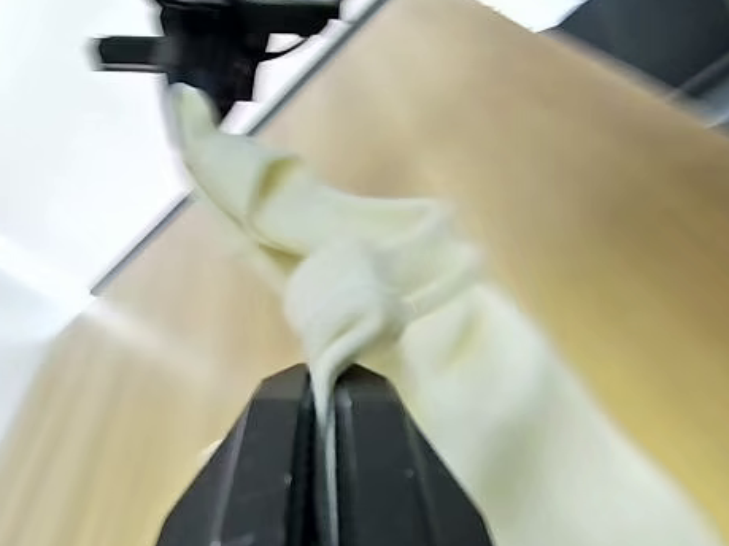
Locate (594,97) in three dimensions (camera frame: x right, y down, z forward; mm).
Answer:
(162, -123, 375)

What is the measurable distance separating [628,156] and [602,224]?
53mm

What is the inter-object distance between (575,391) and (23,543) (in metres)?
0.627

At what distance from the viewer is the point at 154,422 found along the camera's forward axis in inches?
18.88

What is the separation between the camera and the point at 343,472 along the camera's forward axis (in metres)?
0.061

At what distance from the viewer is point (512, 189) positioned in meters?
0.367

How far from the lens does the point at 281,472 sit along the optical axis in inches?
2.37

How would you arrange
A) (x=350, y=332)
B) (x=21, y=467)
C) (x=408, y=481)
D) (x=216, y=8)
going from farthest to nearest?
(x=21, y=467)
(x=216, y=8)
(x=350, y=332)
(x=408, y=481)

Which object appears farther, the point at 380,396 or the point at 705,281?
the point at 705,281

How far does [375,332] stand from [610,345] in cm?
19.7

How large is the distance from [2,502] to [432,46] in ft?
2.718

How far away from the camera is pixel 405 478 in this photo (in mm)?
61

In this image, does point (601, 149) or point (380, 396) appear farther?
point (601, 149)

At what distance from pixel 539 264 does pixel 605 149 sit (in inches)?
3.59

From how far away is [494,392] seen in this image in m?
0.134

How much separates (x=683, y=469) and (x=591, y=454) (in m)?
0.093

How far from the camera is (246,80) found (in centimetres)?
29.5

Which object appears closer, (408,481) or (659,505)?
(408,481)

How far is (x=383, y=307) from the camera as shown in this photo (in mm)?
98

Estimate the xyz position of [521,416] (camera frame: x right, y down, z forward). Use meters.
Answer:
(0.042, 0.039, 0.132)

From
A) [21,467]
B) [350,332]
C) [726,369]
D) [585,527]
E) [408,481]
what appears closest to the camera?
[408,481]

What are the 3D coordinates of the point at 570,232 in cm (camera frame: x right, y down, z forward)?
(12.4, -2.3, 30.9)

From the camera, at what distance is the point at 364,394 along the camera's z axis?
0.075 metres
